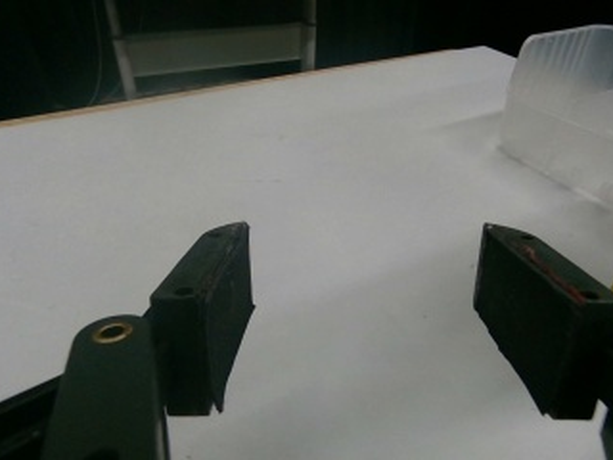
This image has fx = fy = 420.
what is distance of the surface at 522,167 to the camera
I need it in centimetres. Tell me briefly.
Looks like 34.9 centimeters.
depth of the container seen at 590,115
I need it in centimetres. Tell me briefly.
Approximately 34.0 centimeters.
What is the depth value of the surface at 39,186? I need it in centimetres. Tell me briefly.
30.6 centimeters.
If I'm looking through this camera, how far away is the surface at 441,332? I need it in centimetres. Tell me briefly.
The camera is 21.8 centimeters from the surface at 441,332.
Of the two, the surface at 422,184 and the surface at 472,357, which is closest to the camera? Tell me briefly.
It looks like the surface at 472,357 is nearer.
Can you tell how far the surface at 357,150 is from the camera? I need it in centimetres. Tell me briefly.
About 36.0 centimeters.
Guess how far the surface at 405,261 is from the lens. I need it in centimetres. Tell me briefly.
The surface at 405,261 sits about 25.7 centimeters away.
